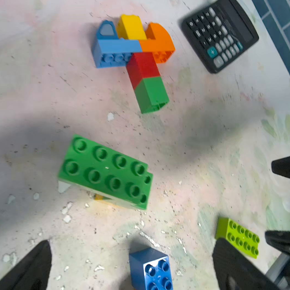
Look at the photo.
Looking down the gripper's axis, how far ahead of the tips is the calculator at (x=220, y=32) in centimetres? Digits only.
36.0

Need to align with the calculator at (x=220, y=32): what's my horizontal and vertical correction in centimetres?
right 17.9, up 9.7

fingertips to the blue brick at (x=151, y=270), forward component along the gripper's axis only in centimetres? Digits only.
5.0

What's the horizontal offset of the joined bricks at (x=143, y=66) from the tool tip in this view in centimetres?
right 1.6

